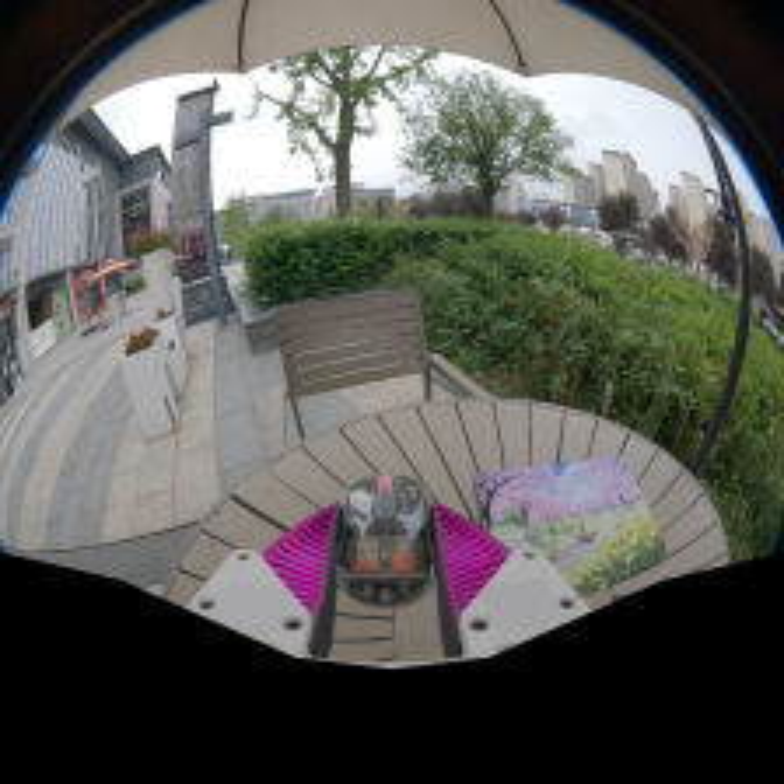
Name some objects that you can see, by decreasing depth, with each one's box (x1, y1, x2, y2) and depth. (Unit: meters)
green tree: [220, 192, 248, 252]; 4.047 m
white planter: [140, 248, 175, 312]; 3.518 m
white planter: [150, 315, 189, 396]; 2.344 m
white planter: [122, 336, 178, 438]; 1.647 m
brown slatted chair: [276, 290, 486, 438]; 1.008 m
colorful floral placemat: [476, 458, 665, 595]; 0.316 m

